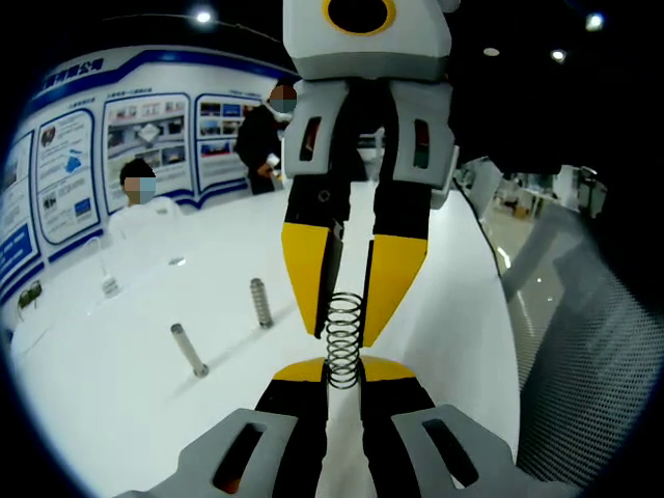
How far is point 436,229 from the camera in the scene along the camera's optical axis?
0.54 metres

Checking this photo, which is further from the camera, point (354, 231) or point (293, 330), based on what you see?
point (354, 231)

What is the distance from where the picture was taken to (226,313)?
24.4cm

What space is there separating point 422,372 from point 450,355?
0.125ft

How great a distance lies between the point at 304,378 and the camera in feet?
0.26

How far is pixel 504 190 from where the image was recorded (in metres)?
3.51

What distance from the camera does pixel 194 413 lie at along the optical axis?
0.12 m

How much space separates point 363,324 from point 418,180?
0.199ft

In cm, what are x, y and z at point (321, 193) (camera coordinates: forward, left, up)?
(8.8, 0.7, 2.5)

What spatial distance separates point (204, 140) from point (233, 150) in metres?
0.41

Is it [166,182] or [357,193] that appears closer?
[357,193]

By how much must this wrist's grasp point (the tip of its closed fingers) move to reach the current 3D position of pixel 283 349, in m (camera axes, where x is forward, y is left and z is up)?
(0.082, 0.056, -0.034)

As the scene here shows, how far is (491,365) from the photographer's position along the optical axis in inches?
6.08

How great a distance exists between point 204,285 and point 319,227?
30.5 centimetres

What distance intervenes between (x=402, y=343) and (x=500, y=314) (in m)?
0.15

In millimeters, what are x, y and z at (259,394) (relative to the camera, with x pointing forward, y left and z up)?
(147, 64, -116)

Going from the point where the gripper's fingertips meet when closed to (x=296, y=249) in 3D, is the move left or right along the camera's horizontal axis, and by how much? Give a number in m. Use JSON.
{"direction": "left", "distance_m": 0.020}

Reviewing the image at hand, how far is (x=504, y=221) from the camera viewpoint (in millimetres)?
3138

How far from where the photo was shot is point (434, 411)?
0.174ft

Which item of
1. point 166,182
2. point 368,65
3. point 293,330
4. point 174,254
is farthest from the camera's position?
point 166,182

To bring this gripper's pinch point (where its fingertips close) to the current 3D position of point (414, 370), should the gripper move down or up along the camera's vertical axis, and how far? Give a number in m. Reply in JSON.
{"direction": "down", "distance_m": 0.045}

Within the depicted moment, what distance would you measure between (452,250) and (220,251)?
1.618 feet

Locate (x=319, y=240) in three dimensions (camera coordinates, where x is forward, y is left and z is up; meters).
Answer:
(0.083, 0.007, 0.005)

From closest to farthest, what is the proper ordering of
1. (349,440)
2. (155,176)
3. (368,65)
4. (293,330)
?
(368,65)
(349,440)
(293,330)
(155,176)

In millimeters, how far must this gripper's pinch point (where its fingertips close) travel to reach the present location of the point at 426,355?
113

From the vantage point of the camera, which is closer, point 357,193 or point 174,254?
point 174,254

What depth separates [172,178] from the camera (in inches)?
62.00
